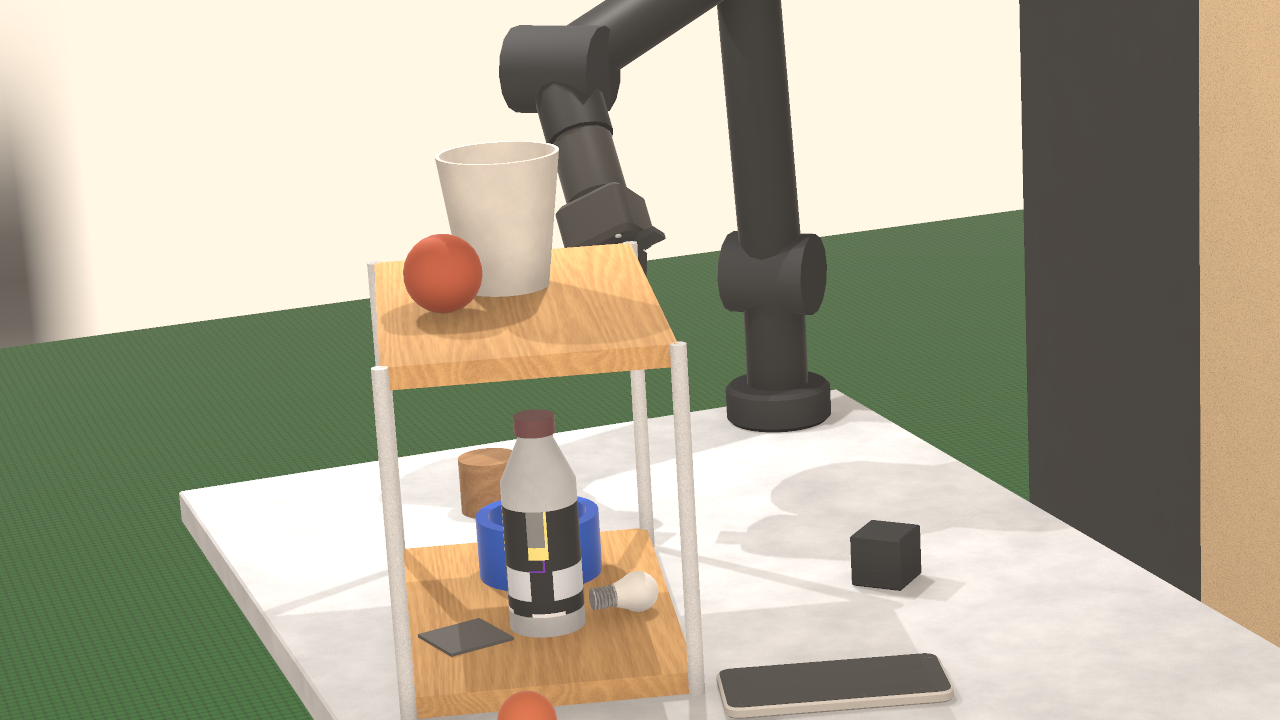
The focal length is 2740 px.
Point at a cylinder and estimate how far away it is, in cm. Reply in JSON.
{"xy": [481, 478], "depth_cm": 229.9}
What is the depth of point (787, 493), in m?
2.330
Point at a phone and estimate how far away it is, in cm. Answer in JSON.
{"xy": [834, 685], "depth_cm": 188.4}
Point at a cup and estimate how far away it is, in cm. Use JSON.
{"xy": [503, 210], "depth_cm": 197.5}
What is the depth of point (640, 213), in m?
2.241
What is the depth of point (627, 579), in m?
2.015
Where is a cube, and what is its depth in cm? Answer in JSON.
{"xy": [885, 555], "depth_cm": 207.9}
